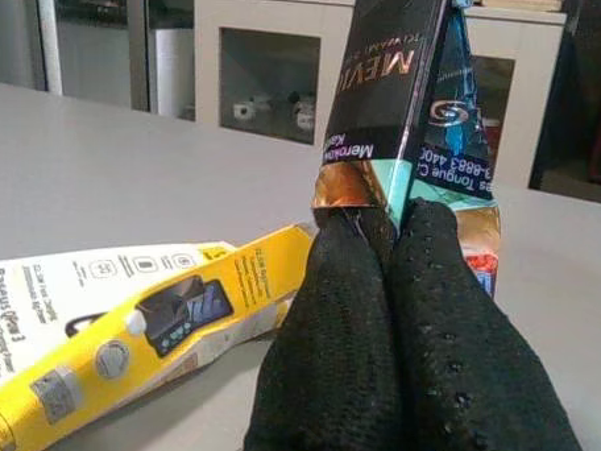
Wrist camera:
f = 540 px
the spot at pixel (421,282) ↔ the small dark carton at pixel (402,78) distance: 5 cm
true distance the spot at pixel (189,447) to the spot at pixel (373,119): 18 cm
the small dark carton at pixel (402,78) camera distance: 10 cm
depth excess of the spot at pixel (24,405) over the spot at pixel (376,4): 8 cm
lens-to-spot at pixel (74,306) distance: 27 cm
